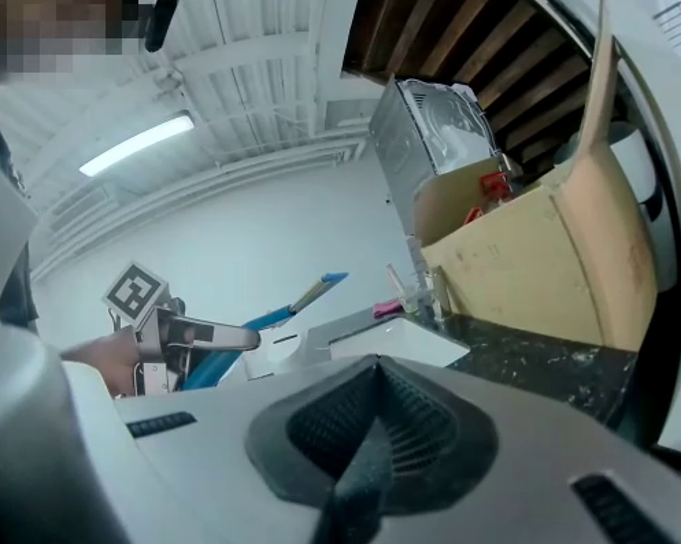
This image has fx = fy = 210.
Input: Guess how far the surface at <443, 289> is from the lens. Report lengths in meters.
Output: It's about 0.57 m away.
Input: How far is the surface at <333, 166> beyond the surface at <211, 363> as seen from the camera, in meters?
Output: Around 2.44 m, I think.
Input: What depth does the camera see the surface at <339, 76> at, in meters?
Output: Estimated at 1.34 m.
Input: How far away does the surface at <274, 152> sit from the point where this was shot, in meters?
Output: Its depth is about 2.18 m.
